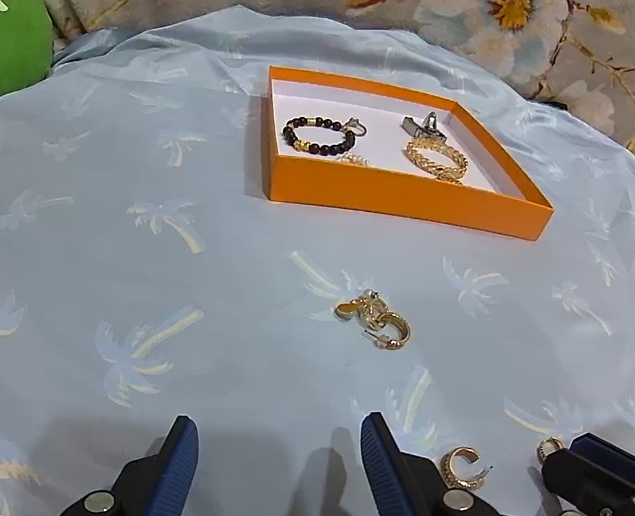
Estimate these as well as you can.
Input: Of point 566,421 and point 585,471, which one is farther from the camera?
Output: point 566,421
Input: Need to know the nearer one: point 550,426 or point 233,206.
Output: point 550,426
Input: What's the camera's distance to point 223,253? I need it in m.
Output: 0.20
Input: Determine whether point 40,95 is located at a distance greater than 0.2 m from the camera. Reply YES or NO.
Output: YES.
